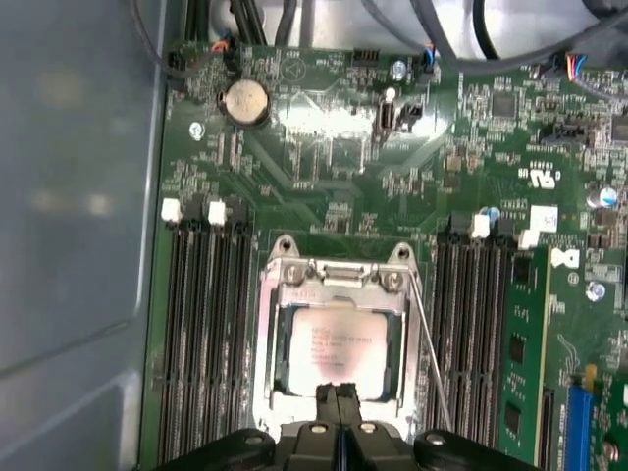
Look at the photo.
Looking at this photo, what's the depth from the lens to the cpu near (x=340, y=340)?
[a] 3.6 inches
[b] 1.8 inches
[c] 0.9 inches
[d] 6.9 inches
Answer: d
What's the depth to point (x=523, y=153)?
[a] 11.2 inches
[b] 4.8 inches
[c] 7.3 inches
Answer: c
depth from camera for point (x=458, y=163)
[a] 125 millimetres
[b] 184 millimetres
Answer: b
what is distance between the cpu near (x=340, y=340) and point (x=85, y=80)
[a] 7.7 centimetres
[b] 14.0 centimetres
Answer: b
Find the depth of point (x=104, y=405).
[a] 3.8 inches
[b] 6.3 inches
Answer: b
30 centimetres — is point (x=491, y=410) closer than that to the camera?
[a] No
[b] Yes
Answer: b
